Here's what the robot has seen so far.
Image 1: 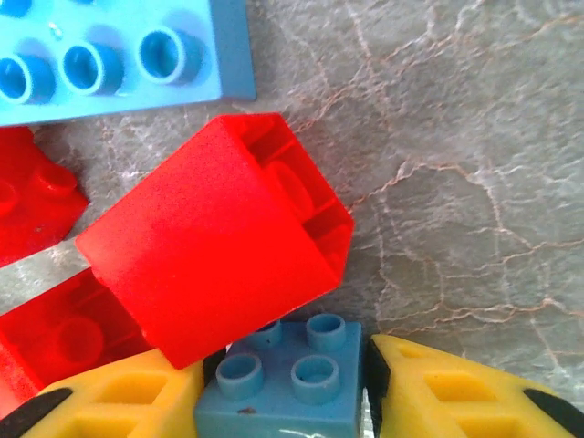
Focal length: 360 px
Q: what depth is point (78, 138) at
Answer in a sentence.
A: The z-distance from the camera to point (78, 138) is 3.7 inches.
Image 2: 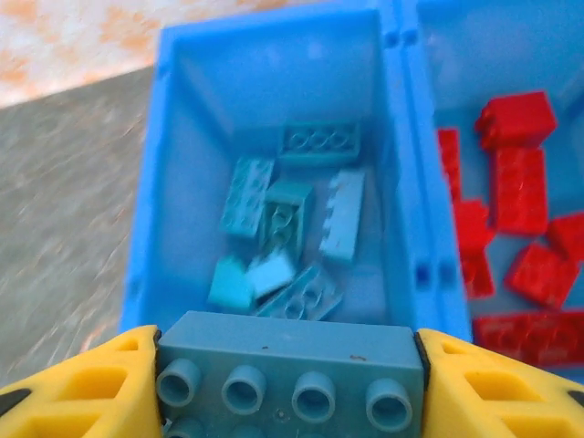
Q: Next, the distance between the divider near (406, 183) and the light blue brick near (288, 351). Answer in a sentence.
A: The distance from the divider near (406, 183) to the light blue brick near (288, 351) is 4.7 inches.
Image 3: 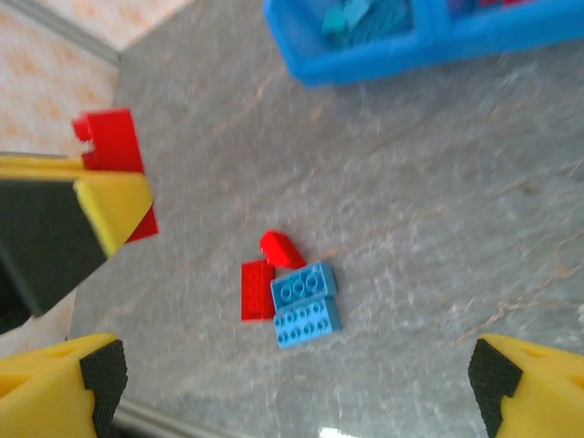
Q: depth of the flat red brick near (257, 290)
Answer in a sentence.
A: Looking through the camera, the flat red brick near (257, 290) is about 15.2 inches away.
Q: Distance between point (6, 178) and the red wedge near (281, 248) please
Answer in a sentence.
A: A string stretched from point (6, 178) to the red wedge near (281, 248) would measure 10.3 inches.
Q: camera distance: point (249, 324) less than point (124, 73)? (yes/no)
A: Yes.
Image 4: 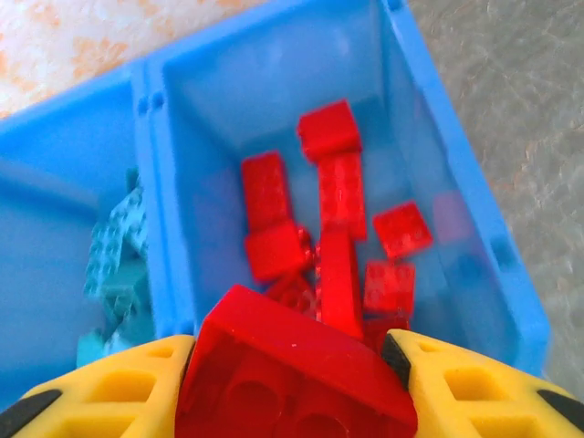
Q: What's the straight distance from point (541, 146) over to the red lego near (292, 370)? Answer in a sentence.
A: The direct distance between point (541, 146) and the red lego near (292, 370) works out to 10.4 inches.
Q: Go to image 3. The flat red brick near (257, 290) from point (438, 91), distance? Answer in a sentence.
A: Taking depth into account, the flat red brick near (257, 290) and point (438, 91) are 10.7 inches apart.
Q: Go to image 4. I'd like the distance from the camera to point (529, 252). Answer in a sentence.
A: The distance from the camera to point (529, 252) is 9.3 inches.
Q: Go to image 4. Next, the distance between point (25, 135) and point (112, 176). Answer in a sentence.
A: The segment joining point (25, 135) and point (112, 176) has a length of 2.9 inches.
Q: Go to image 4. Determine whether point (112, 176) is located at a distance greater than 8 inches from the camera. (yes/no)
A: Yes.
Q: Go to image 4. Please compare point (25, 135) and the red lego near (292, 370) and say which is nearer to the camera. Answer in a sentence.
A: Weighing point (25, 135) against the red lego near (292, 370) for camera distance, the nearer is the red lego near (292, 370).
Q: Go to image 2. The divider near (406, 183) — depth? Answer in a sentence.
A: From where the picture was taken, the divider near (406, 183) is about 6.8 inches away.
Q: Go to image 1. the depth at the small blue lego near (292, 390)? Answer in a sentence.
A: The scene depth at the small blue lego near (292, 390) is 2.8 inches.
